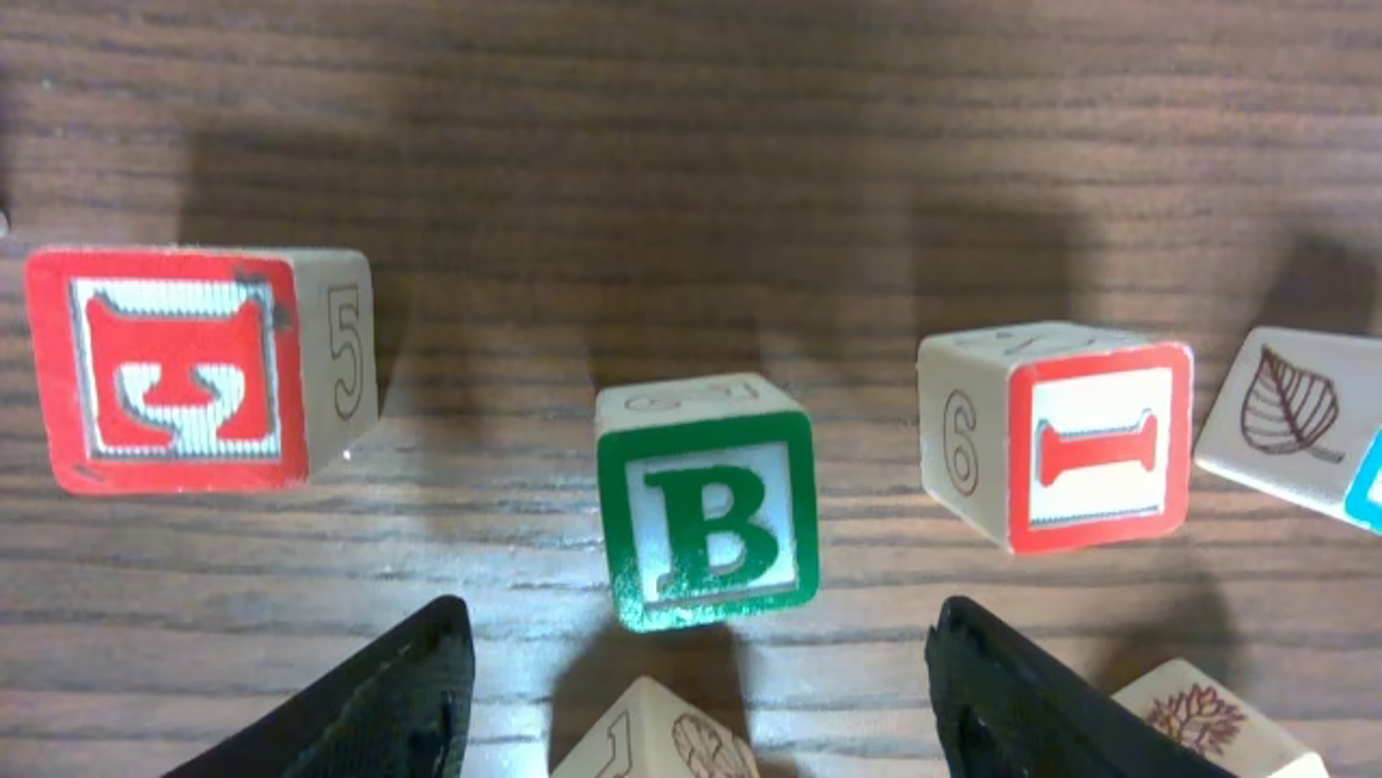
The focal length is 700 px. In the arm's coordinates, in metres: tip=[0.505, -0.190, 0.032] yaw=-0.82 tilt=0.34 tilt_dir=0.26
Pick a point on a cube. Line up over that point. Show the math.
Cube: at (204, 344)
Going straight down, the gripper lands at: (683, 619)
Error right in the picture ≈ -0.060 m
Error up in the picture ≈ 0.040 m
Picture right, in the arm's axes = (cos(yaw), sin(yaw)) = (cos(-0.82), sin(-0.82)) = (0.682, -0.731)
Picture up, in the arm's axes = (-sin(yaw), cos(yaw)) = (0.731, 0.682)
Move = error right × picture right + error up × picture up = -0.060 × (0.682, -0.731) + 0.040 × (0.731, 0.682) = (-0.012, 0.071) m
Target = tip + move = (0.505, -0.190) + (-0.012, 0.071) = (0.493, -0.119) m
Distance to move = √((-0.012)² + 0.071²) = 0.072 m
Already lined up (within 0.02 m)? 0.072 ≥ 0.02, so no
